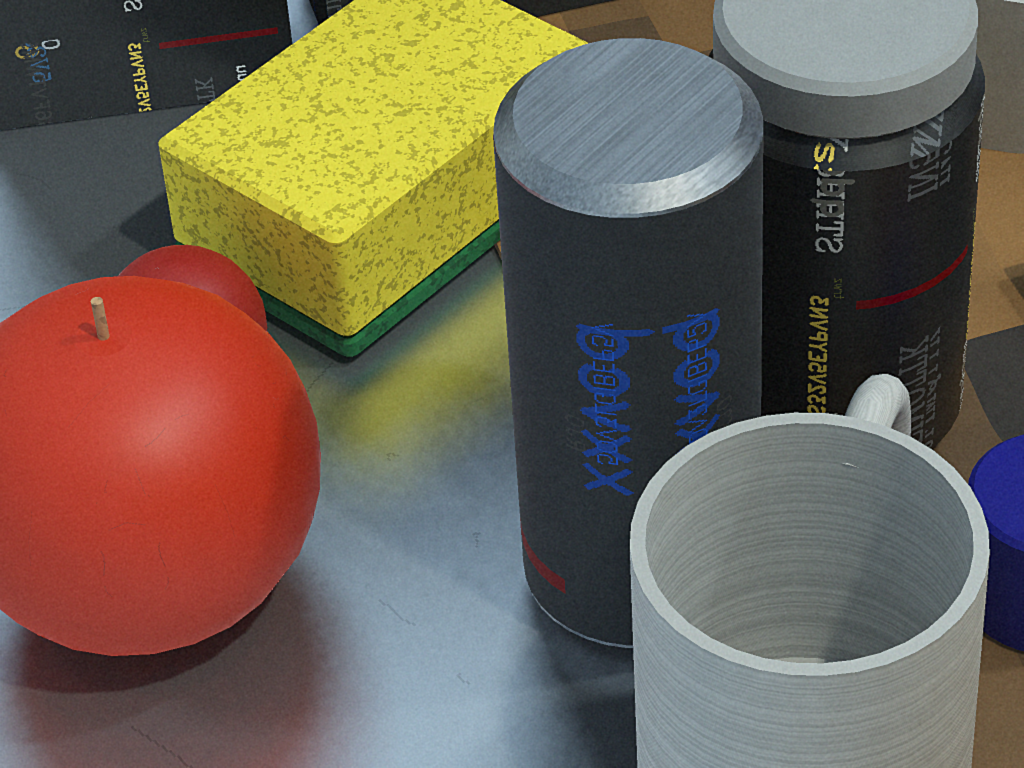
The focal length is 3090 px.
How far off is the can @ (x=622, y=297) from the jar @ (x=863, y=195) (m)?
0.072 m
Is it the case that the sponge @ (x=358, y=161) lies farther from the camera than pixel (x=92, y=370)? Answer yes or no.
yes
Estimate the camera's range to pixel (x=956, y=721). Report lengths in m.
0.605 m
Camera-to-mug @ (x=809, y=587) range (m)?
0.654 m
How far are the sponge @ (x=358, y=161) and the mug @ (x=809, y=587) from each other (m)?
0.164 m
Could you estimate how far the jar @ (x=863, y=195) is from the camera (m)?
0.646 m
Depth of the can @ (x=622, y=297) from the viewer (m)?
0.602 m
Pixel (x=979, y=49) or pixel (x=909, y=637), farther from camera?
pixel (x=979, y=49)
